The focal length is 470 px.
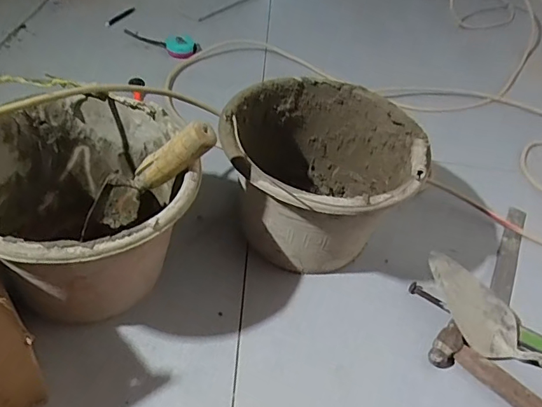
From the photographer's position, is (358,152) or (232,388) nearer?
(232,388)

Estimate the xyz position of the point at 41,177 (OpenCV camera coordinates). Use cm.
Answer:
(-31.6, -3.6, 64.1)

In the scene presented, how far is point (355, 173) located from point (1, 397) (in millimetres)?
561

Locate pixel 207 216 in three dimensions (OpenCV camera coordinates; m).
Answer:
(-0.103, 0.021, 0.748)

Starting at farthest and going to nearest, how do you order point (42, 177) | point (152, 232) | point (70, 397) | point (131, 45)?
point (131, 45) > point (42, 177) > point (70, 397) > point (152, 232)

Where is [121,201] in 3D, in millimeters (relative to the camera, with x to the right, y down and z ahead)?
(-227, -3, 705)

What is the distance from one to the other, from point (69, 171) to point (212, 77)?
1.948 feet

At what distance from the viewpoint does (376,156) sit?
72.8 centimetres

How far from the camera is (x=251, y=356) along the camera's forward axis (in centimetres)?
57.8

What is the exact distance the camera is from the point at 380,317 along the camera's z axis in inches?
25.59

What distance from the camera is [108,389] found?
1.754ft

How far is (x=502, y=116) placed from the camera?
3.730 ft

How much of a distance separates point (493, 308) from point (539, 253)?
0.208 m

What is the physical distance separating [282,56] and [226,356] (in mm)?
837

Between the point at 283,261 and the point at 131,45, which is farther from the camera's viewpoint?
the point at 131,45

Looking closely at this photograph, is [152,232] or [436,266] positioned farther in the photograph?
[436,266]

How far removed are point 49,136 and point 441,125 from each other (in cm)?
86.8

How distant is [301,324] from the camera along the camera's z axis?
61.7 cm

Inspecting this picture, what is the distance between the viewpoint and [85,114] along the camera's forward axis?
628 millimetres

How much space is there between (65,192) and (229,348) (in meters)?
0.328

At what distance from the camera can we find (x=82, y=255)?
0.429 metres

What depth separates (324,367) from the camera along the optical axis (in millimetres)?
581

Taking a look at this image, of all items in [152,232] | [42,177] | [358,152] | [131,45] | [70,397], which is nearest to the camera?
[152,232]
